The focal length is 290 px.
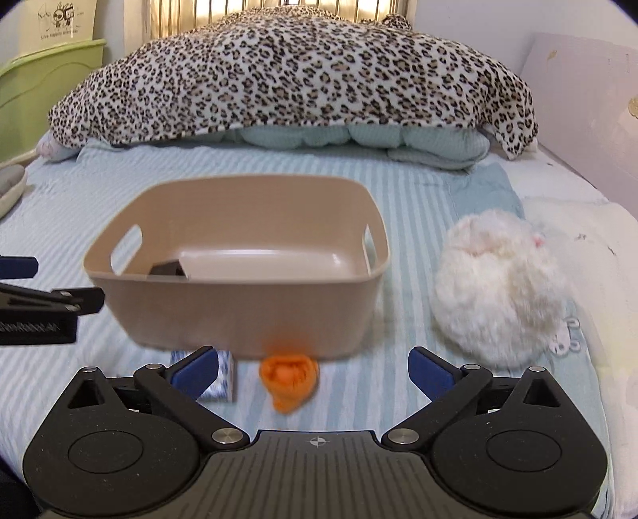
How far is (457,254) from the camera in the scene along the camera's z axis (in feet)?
1.089

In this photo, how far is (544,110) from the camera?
78.0 cm

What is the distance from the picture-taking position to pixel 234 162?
0.667 meters

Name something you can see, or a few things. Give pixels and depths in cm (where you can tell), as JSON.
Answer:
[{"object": "dark box", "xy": [168, 268], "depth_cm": 33.4}, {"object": "small blue-and-white carton", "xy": [221, 377]}, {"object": "beige plastic bin", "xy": [247, 308], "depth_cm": 23.4}, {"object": "white plush toy", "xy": [503, 288], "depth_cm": 27.8}]

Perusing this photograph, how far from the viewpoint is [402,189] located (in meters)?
0.605

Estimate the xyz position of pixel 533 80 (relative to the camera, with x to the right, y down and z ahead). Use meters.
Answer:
(0.943, -0.875, 0.821)

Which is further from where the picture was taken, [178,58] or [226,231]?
[178,58]

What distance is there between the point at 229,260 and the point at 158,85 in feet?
2.161

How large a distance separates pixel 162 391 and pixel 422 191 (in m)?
0.649

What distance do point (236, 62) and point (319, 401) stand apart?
0.765 metres

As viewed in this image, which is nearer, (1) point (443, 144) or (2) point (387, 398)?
(2) point (387, 398)

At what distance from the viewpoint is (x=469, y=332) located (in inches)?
10.97

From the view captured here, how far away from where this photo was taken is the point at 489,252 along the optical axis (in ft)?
1.062

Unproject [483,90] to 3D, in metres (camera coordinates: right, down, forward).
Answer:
(0.409, -0.468, 0.541)

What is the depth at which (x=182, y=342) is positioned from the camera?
278 mm

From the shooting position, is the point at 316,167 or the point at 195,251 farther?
the point at 316,167

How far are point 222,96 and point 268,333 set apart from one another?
67.4cm

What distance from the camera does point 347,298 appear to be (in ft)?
0.764
